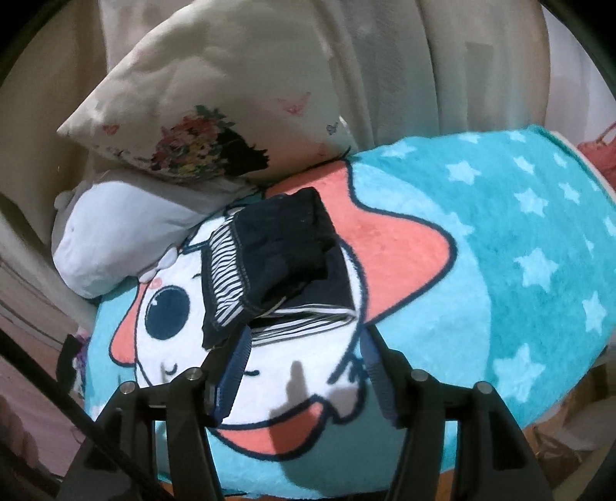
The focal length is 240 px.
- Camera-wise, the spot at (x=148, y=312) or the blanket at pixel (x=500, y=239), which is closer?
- the blanket at pixel (x=500, y=239)
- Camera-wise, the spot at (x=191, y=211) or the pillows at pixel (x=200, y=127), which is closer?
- the pillows at pixel (x=200, y=127)
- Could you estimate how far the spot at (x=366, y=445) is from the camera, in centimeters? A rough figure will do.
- about 15 cm
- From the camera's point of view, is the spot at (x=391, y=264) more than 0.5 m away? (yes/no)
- no
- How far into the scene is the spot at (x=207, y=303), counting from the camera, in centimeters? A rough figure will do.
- about 24 cm
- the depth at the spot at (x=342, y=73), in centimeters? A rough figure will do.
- about 25 cm
